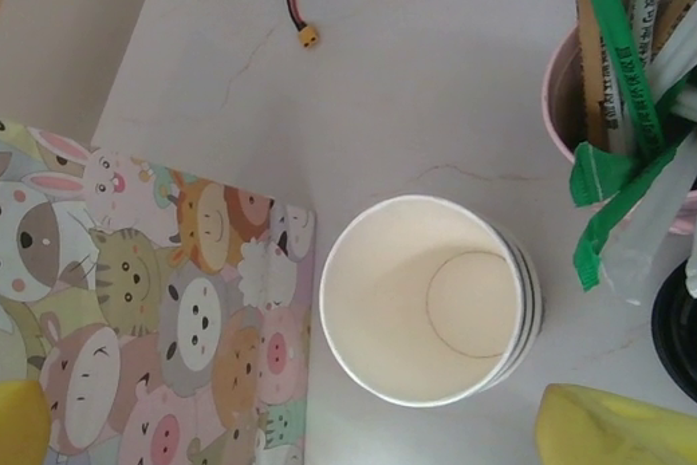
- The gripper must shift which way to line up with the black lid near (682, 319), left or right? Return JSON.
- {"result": "right"}
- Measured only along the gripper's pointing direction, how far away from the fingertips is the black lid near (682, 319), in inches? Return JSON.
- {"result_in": 5}
